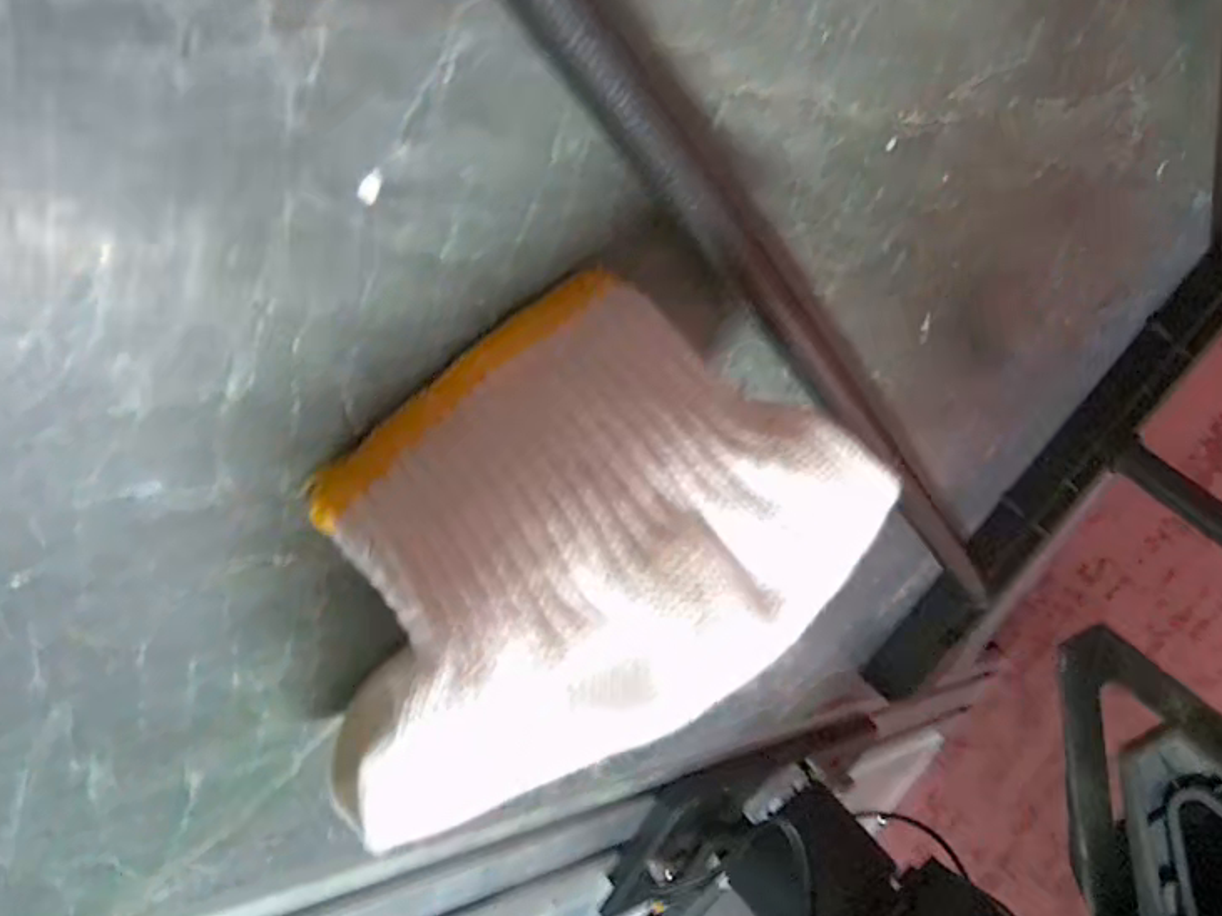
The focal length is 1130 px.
> How wide does the hand have to open to take the dirty cream glove near (602,527)?
[A] 9.9 centimeters [B] 16.5 centimeters
A
> I'd like the distance from the camera to the dirty cream glove near (602,527).
[A] 11.1 centimeters [B] 20.5 centimeters [C] 6.0 centimeters [D] 37.9 centimeters
B
